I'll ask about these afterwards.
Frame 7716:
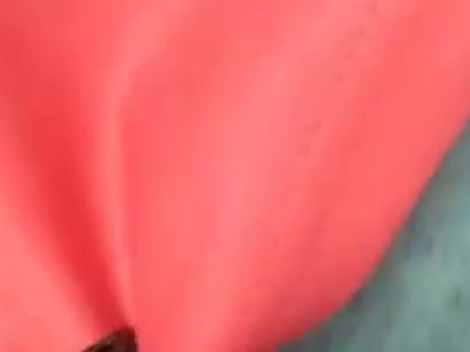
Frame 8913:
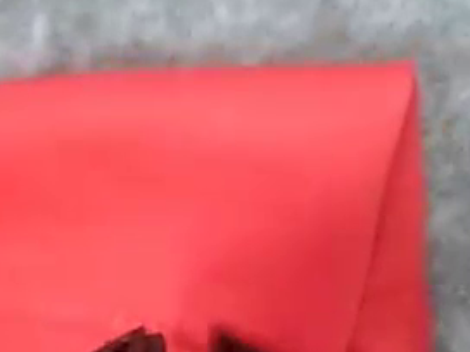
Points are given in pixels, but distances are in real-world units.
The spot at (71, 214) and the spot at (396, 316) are 5.8 cm apart.
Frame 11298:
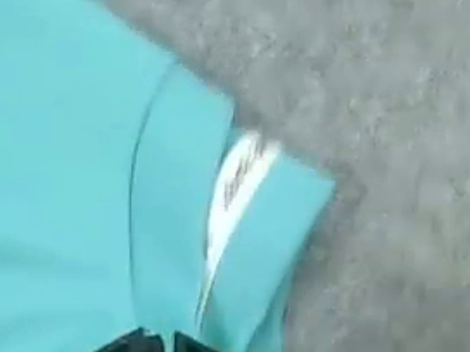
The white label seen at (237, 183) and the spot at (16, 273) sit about 6.3 cm from each other.
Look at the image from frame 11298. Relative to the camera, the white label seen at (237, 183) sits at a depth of 21.4 cm.
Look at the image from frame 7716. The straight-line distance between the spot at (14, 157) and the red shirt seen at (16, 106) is 0.8 cm.
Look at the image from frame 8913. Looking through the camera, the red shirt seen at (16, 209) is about 12.6 cm away.
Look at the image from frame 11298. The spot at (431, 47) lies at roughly 22.6 cm from the camera.
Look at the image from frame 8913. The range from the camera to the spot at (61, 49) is 12.2 cm.
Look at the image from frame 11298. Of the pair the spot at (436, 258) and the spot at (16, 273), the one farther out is the spot at (436, 258).
